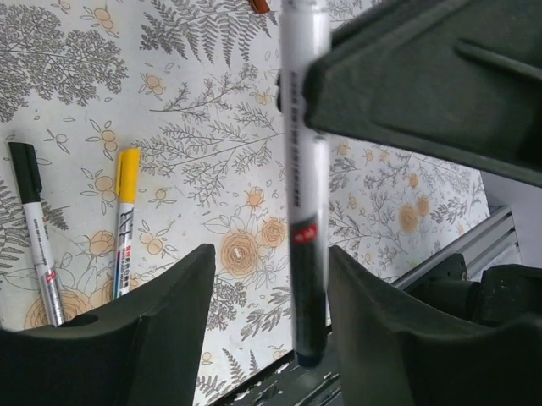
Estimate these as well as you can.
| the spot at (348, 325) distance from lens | 9.5 cm |
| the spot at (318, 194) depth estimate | 8.4 cm |
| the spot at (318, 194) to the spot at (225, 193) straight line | 25.0 cm |
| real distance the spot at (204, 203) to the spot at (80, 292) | 11.5 cm |
